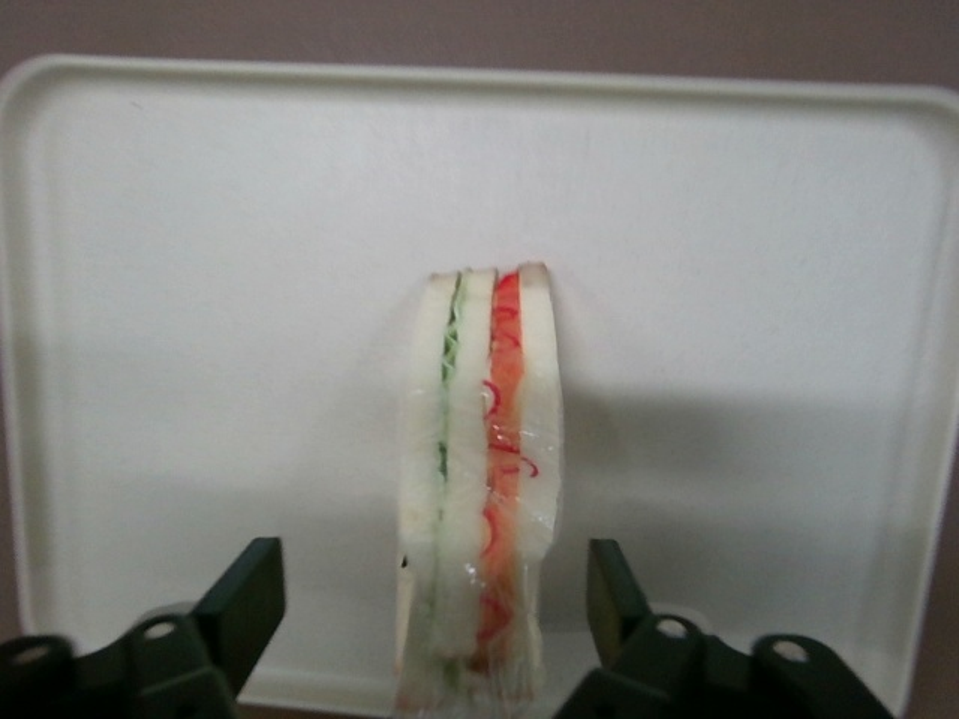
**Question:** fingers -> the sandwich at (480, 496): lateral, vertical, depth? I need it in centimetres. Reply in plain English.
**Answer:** Roughly 1.1 cm to the right, 1.5 cm up and 0.5 cm forward.

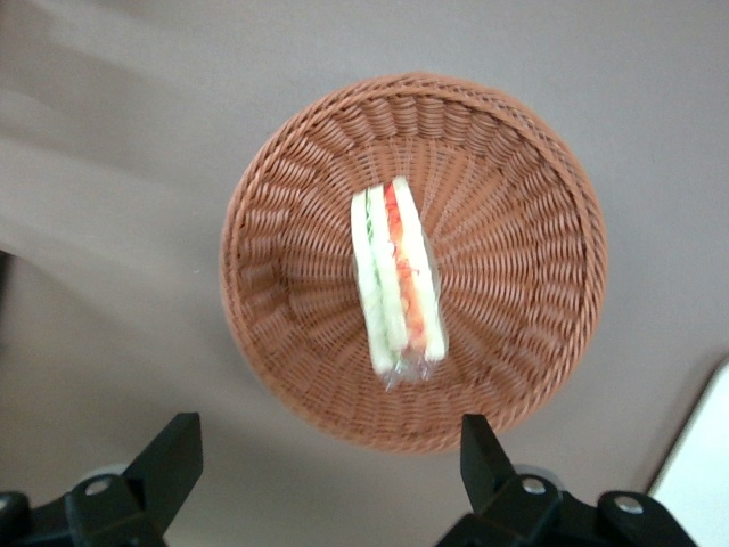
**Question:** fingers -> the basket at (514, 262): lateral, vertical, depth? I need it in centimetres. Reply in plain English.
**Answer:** Roughly 13.5 cm to the right, 3.2 cm up and 20.9 cm forward.

